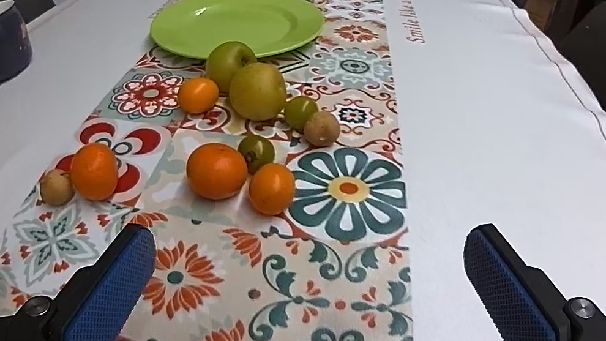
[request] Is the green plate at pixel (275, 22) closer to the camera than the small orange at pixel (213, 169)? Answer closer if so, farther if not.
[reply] farther
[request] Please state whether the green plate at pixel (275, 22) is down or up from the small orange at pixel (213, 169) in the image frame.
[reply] up
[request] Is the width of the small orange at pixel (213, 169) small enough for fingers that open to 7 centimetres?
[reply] Yes
